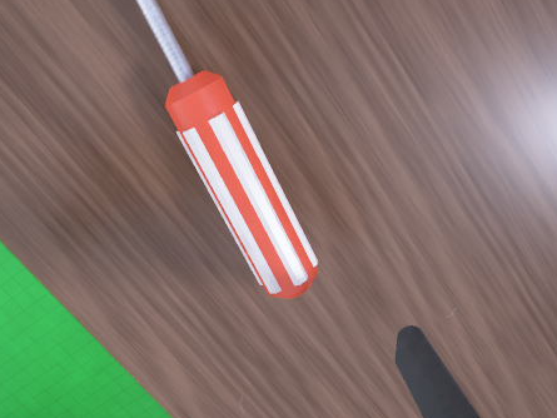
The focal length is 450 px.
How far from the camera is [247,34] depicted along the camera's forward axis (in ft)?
0.36

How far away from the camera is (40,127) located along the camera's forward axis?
0.11m

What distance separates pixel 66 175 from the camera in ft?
0.39

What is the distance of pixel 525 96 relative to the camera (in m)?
0.12

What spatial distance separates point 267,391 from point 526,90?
11.4cm

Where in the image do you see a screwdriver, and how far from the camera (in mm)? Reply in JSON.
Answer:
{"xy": [218, 138], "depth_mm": 102}

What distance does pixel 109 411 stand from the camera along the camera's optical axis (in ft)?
3.68

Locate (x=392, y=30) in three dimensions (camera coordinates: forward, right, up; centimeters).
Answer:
(11.3, 2.8, 4.4)

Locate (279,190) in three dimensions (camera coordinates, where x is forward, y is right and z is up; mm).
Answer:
(114, 0, 5)

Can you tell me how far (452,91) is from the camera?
120mm

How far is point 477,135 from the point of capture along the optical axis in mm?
125

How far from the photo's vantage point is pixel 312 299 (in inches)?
5.45

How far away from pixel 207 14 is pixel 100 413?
4.035ft
